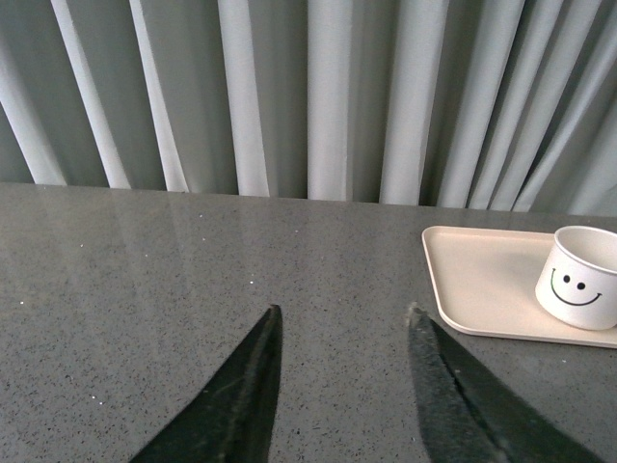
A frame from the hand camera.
- Determine whether the spot at pixel [595, 334] is positioned at a distance of less than 30 centimeters from the camera.
A. Yes B. No
- B
- how far is it the spot at pixel [134, 264] to the spot at pixel [68, 125]
A. 37 centimeters B. 69 centimeters
- A
- Compute the depth of the spot at pixel [597, 298] in camera coordinates.
A. 85 centimeters B. 39 centimeters
- B
